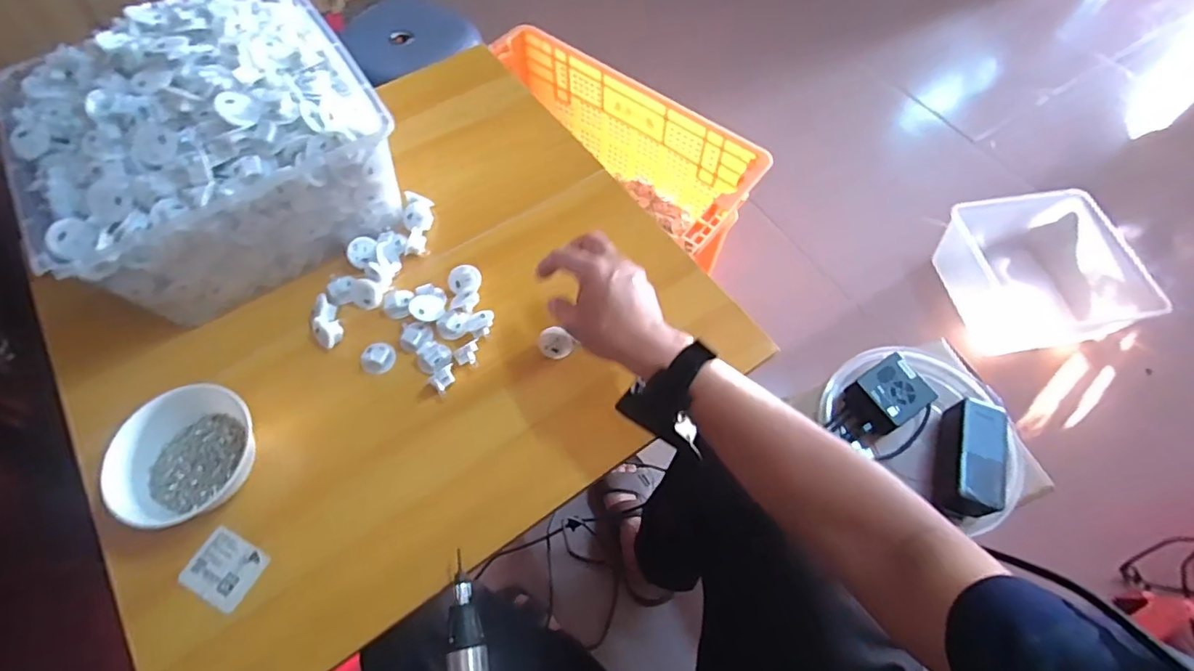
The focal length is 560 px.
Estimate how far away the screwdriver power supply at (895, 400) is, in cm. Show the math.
Opposite edges: (856, 425), (920, 376)
Physical span ~ 10.4 cm
Apparent span = sqrt((920 - 856)**2 + (425 - 376)**2) = 81 px
Distance from the camera = focal length * physical span / apparent span = 560 * 10.4 / 81 = 71.9 cm
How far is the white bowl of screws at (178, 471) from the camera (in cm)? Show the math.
Opposite edges: (102, 461), (255, 460)
Physical span ~ 13.4 cm
Apparent span = sqrt((255 - 102)**2 + (461 - 460)**2) = 153 px
Distance from the camera = focal length * physical span / apparent span = 560 * 13.4 / 153 = 49.0 cm
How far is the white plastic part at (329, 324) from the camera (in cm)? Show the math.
Opposite edges: (319, 293), (333, 348)
Physical span ~ 5.7 cm
Apparent span = sqrt((333 - 319)**2 + (348 - 293)**2) = 57 px
Distance from the camera = focal length * physical span / apparent span = 560 * 5.7 / 57 = 56.0 cm
